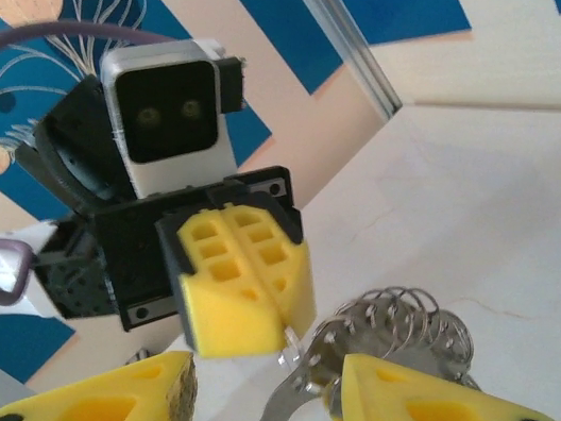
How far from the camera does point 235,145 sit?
81.0 centimetres

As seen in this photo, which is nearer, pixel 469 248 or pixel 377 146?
pixel 469 248

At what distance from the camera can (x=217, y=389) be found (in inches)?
24.02

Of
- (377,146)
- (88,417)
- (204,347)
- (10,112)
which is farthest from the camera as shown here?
(377,146)

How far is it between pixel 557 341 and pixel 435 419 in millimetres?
388

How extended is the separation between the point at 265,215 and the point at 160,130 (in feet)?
0.189

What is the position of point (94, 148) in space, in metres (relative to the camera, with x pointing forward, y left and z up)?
(0.231, 0.105, 0.035)

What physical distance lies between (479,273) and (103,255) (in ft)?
1.402

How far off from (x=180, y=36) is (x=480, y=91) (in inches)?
20.13

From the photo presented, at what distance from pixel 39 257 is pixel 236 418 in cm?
38.1

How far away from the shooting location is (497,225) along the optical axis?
0.508m

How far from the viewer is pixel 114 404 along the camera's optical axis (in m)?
0.070

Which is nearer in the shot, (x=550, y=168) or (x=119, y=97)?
(x=119, y=97)

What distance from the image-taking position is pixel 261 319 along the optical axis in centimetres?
13.2

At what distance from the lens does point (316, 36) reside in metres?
0.821

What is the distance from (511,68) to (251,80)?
0.428 metres

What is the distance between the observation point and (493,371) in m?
0.393

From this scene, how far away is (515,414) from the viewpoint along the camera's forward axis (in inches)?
2.60

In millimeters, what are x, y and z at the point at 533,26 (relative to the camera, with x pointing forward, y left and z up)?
(534, -315, 229)

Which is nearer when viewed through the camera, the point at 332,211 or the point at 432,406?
the point at 432,406

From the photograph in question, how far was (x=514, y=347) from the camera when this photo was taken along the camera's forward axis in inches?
15.66

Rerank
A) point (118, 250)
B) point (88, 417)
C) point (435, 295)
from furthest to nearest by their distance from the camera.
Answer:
point (435, 295), point (118, 250), point (88, 417)

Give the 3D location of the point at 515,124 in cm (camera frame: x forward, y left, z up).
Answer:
(61.2, -33.7, 12.2)
